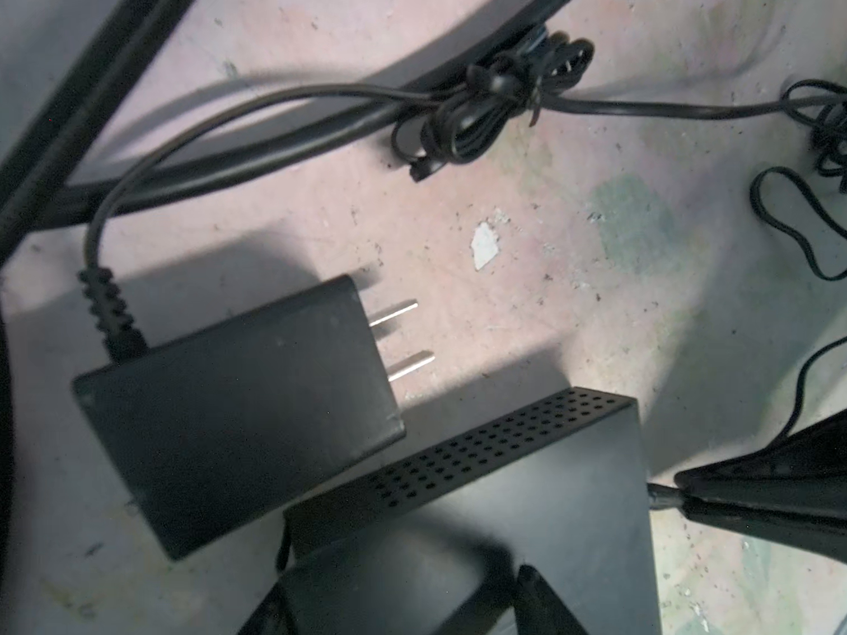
* **camera depth of the small black adapter:** 7.0 cm
* **TCP lateral offset to the small black adapter:** left: 3.2 cm
* **the small black adapter height off gripper centerline, wrist view:** up: 4.8 cm
